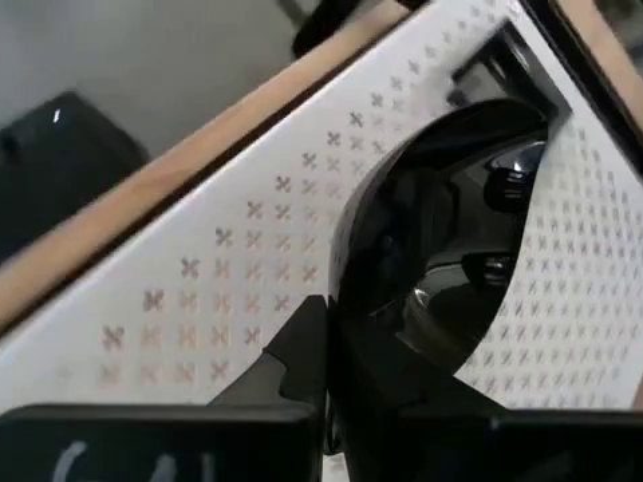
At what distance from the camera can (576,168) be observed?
24.2cm

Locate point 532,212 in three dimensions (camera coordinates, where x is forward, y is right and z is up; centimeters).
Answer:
(21.9, 10.3, 1.4)

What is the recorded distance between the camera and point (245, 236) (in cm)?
14.7

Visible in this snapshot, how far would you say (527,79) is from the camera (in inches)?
9.22

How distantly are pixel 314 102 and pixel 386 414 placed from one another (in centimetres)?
13.4

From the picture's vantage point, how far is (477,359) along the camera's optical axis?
0.187 m

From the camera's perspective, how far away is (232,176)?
0.488ft

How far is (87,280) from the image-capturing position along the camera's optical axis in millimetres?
122

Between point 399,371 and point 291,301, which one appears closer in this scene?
point 399,371

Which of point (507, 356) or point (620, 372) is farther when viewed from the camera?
point (620, 372)

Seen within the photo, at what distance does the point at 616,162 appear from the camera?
260mm

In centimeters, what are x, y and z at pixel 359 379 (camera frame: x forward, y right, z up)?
(7.4, 0.6, -2.4)

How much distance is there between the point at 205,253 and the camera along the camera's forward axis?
0.459ft

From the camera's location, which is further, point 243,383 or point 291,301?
point 291,301

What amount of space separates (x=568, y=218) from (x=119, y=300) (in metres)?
0.217

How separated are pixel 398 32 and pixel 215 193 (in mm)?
117

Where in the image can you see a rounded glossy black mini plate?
(438,255)

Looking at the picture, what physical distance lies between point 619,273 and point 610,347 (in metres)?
0.042
